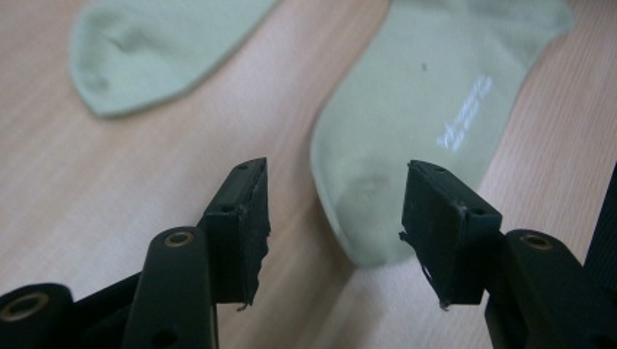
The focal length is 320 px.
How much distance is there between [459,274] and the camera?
2.97 inches

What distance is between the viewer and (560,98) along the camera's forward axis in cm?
16.1

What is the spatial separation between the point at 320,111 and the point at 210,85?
0.055 m

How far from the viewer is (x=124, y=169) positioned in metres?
0.137

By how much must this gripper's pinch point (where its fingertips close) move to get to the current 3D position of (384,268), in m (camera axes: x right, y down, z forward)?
(0.022, 0.031, 0.017)

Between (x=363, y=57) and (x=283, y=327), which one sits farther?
(x=363, y=57)

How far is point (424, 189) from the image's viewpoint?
9.0cm

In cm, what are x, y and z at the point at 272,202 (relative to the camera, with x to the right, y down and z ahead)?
(-1.5, 1.2, 13.6)

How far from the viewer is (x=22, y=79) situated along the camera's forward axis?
0.148 m

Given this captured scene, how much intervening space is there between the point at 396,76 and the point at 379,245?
3.34 inches

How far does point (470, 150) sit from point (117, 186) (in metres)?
0.158

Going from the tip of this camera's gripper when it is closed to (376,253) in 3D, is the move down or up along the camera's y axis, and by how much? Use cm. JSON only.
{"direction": "down", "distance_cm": 2.5}

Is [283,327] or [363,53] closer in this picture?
[283,327]

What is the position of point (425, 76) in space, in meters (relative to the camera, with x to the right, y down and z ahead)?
(0.059, -0.050, 0.159)

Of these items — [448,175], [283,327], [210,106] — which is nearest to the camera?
[448,175]

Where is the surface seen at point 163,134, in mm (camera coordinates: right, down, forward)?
(-66, -18, 143)

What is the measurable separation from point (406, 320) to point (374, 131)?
82mm

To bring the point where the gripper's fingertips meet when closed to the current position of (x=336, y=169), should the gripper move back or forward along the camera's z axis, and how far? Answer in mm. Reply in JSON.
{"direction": "forward", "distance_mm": 25}

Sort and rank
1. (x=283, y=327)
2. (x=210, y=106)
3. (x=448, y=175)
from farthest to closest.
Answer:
(x=210, y=106) > (x=283, y=327) > (x=448, y=175)

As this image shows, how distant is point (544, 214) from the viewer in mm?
141

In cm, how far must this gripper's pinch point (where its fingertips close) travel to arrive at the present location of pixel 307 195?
2.7

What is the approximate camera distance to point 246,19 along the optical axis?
0.543ft

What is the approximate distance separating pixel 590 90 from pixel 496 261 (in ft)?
0.498

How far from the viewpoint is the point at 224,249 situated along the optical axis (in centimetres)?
7.5

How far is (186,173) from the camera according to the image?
138 mm

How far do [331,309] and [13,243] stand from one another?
0.129 metres
